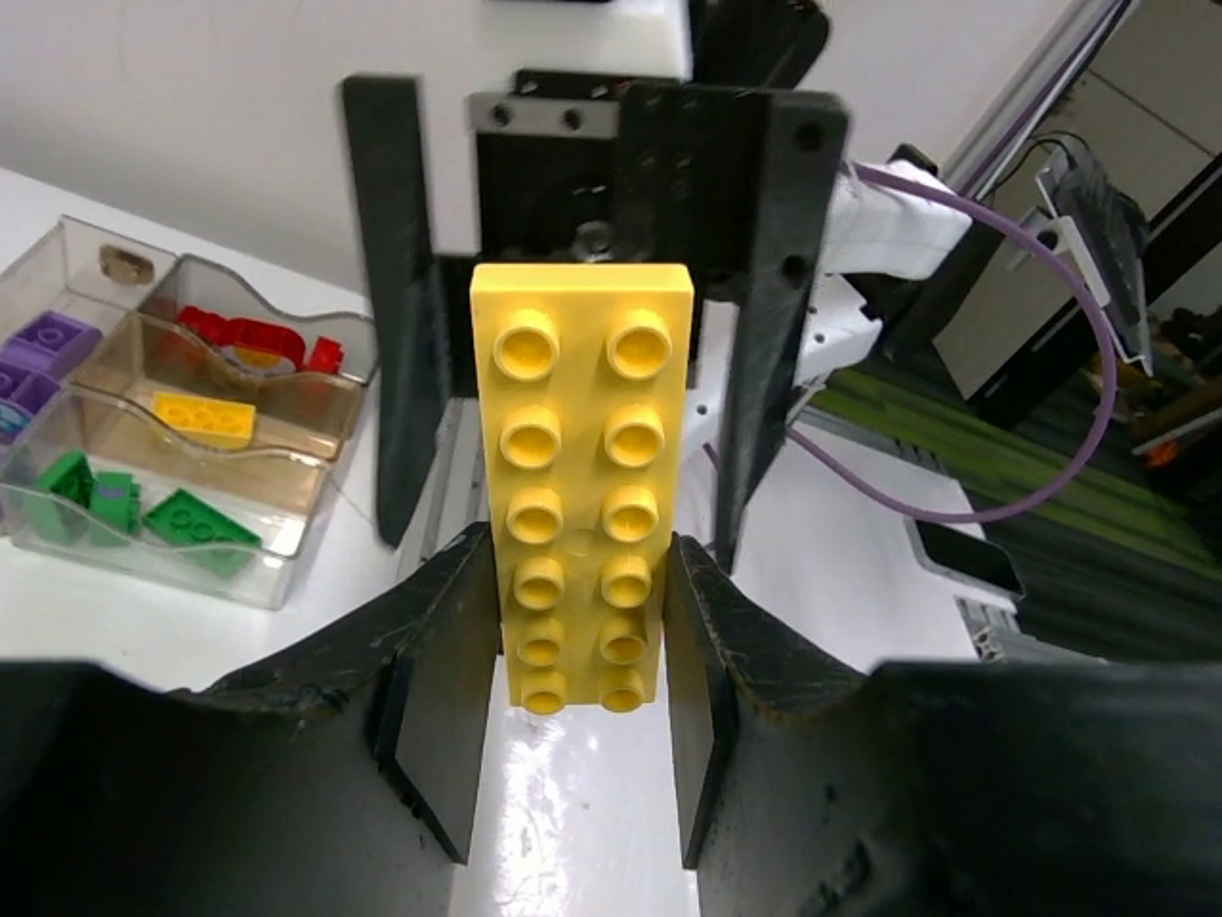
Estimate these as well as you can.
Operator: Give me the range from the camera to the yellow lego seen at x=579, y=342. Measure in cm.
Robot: Around 10.9 cm
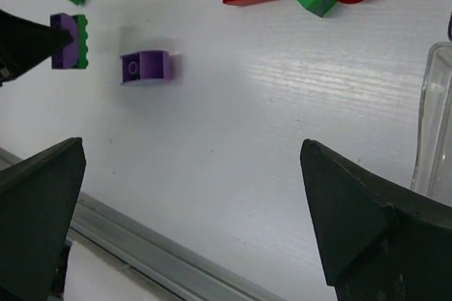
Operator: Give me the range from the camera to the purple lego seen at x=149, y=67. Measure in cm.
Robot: Around 39.7 cm
